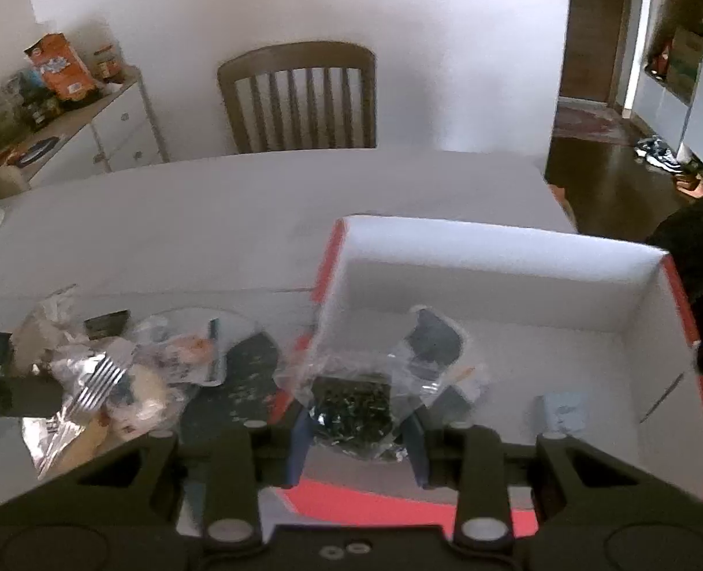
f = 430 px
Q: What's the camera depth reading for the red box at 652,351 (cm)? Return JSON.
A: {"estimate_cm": 29.2}
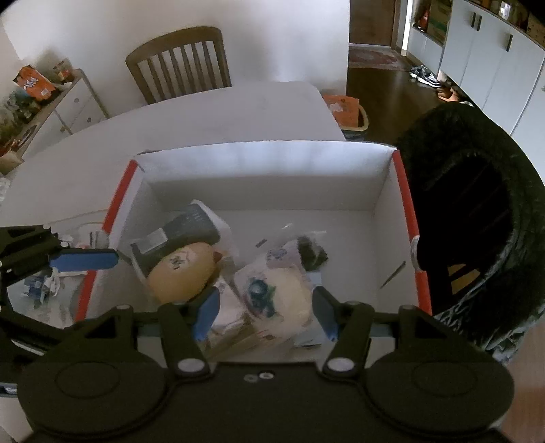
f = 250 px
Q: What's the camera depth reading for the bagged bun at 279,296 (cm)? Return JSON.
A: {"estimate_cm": 19.2}
